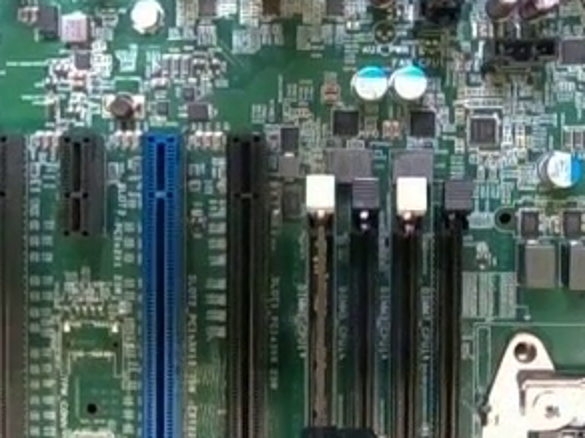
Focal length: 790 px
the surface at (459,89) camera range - 19.3 centimetres.
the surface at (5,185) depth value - 19.0 centimetres.
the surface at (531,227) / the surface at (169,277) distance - 8.9 centimetres.
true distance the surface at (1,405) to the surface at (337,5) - 12.9 centimetres.
